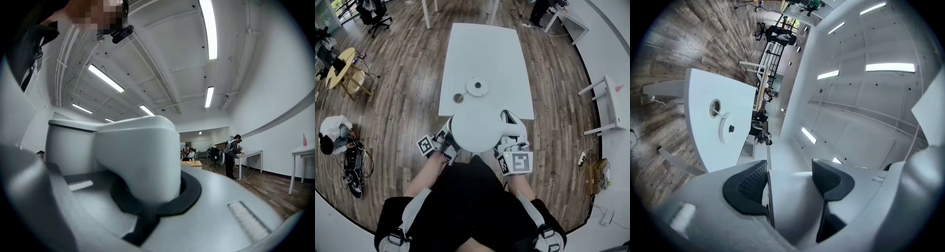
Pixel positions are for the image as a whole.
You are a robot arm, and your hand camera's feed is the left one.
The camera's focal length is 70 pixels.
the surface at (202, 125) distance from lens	356.6 centimetres.
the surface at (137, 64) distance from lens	184.3 centimetres.
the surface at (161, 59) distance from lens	161.4 centimetres.
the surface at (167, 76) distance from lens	210.5 centimetres.
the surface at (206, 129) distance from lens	341.8 centimetres.
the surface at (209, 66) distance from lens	157.1 centimetres.
